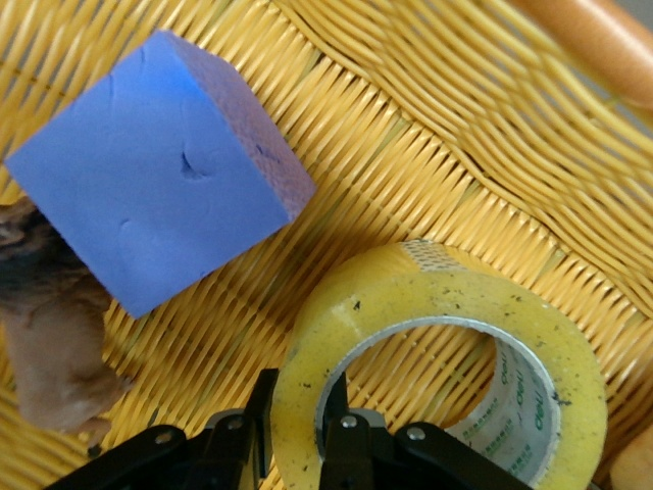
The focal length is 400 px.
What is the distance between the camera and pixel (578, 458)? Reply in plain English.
The distance from the camera to pixel (578, 458) is 0.128 m.
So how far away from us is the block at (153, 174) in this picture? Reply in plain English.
Relative to the camera, the block at (153, 174) sits at a depth of 0.105 m.
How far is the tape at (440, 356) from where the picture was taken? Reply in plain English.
Looking through the camera, the tape at (440, 356) is about 0.176 m away.
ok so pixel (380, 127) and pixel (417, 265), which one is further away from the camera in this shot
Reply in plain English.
Of the two, pixel (380, 127) and pixel (417, 265), the farther is pixel (380, 127).
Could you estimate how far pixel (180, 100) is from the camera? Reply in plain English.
The distance between the lens and pixel (180, 100) is 0.102 m.
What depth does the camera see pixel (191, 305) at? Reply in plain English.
Relative to the camera, pixel (191, 305) sits at a depth of 0.177 m.
